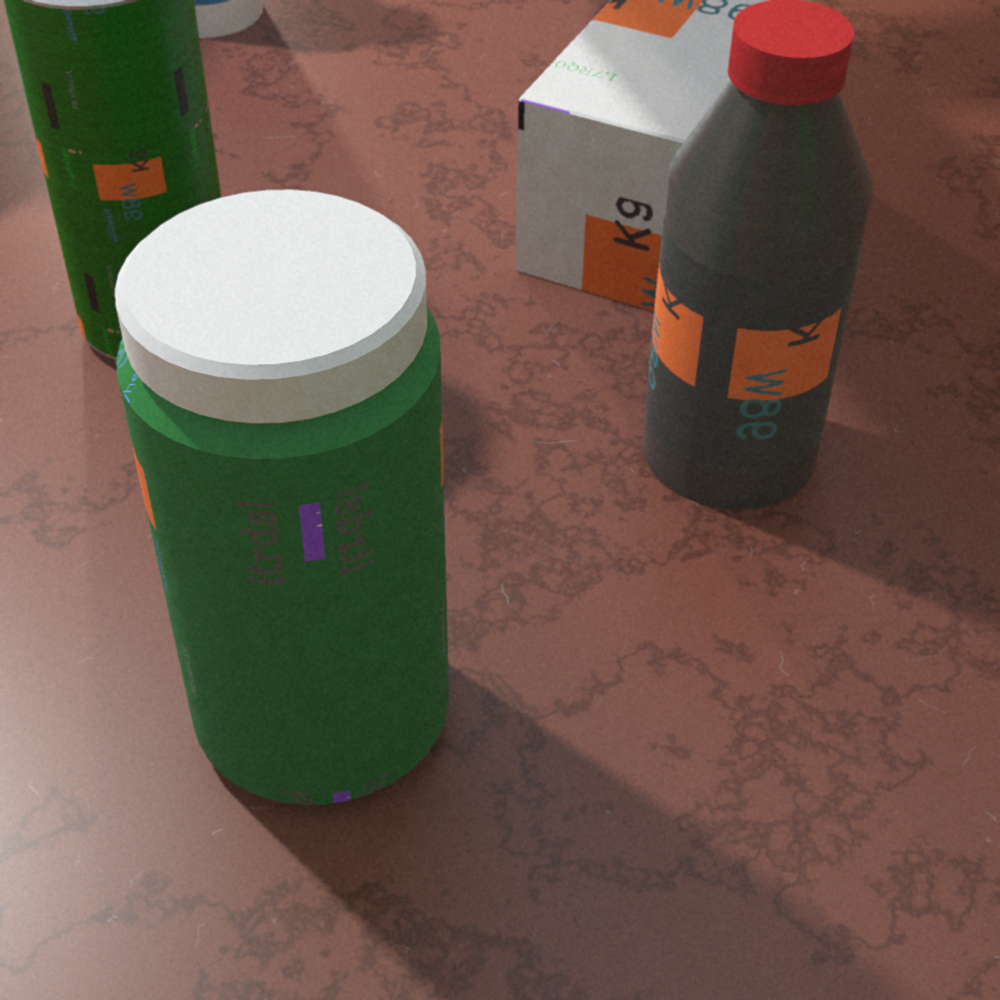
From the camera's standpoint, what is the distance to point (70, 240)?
483 mm

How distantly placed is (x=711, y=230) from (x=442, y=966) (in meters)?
0.197

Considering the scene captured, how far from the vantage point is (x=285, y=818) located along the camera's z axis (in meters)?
0.390

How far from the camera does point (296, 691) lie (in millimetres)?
353

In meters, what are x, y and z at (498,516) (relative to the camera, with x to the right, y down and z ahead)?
(0.000, 0.005, 0.466)

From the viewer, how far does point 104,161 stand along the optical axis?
0.455 m

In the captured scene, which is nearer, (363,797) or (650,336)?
(363,797)

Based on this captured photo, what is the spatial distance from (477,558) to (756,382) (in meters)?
0.095

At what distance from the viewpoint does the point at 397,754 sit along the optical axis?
384mm

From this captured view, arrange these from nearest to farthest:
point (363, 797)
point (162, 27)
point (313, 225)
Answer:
point (313, 225)
point (363, 797)
point (162, 27)

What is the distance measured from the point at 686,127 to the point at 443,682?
20.7cm

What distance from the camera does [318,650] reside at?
34.4cm

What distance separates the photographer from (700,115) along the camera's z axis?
0.497 meters

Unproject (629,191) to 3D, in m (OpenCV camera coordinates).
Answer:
(0.043, -0.101, 0.508)

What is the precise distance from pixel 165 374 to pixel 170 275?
0.024m

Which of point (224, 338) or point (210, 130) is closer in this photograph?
point (224, 338)

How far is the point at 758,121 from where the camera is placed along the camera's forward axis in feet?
1.284
